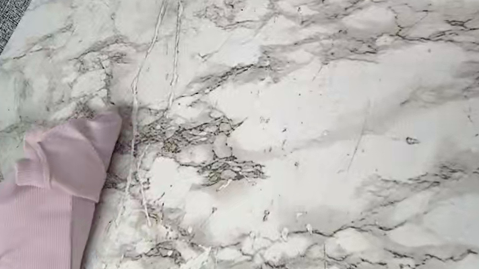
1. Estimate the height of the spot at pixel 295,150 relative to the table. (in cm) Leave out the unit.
0.0
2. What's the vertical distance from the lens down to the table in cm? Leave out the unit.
29.0
